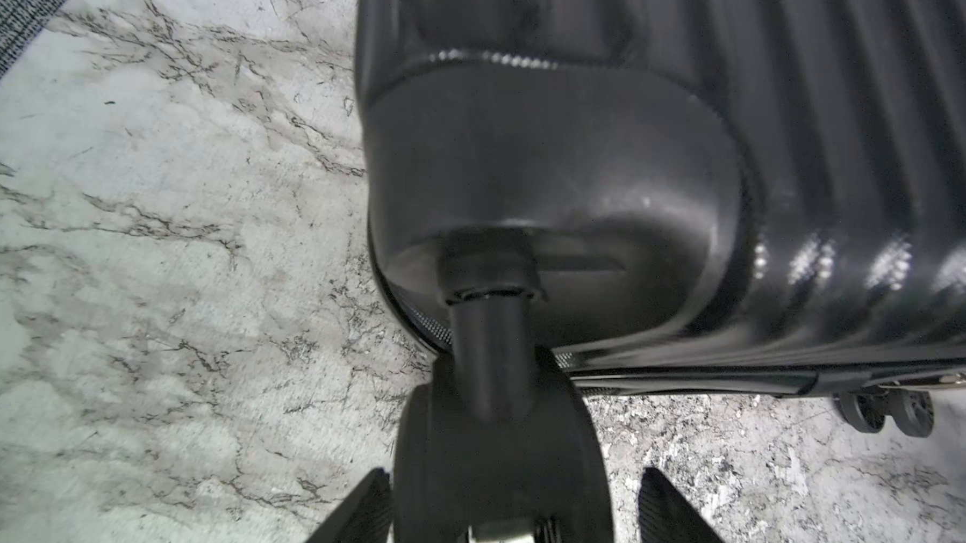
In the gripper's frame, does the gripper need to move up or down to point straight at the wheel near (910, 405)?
down

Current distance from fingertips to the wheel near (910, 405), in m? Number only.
0.353

